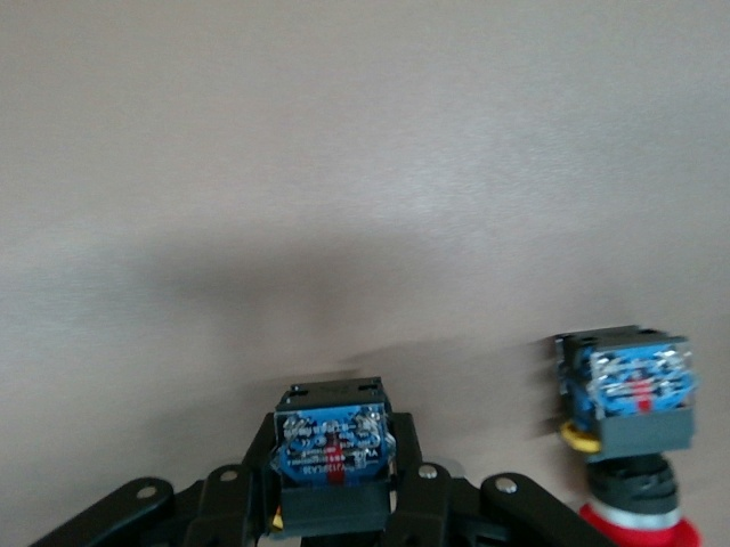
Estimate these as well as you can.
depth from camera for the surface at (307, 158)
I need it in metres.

~0.167 m

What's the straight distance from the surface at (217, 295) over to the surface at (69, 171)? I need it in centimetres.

~7.3 cm

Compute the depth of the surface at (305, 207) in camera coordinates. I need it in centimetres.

~16.9 cm

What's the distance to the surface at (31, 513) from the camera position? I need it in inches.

~7.0 in

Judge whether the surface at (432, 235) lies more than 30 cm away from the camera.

no

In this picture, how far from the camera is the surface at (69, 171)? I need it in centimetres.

~16.6 cm

